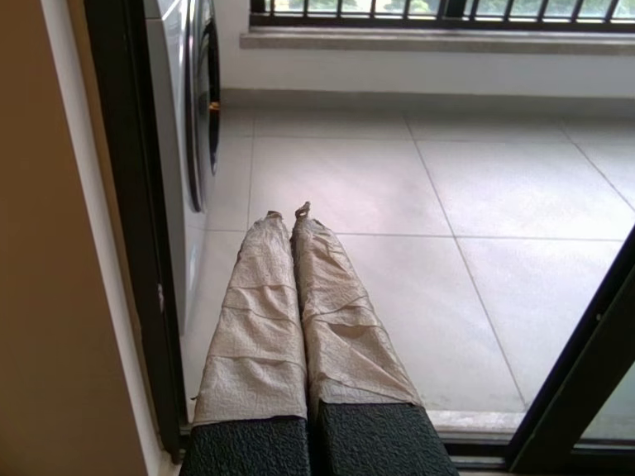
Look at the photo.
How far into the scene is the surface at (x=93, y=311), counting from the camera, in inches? 19.4 inches.
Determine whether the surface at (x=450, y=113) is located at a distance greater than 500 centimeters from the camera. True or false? False.
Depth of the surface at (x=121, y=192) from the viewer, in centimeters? 51.6 centimeters.
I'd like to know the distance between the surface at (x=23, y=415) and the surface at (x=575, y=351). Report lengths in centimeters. 79.5 centimeters.
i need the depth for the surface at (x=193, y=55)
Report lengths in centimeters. 96.7 centimeters.
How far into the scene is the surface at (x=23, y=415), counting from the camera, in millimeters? 544 millimeters.
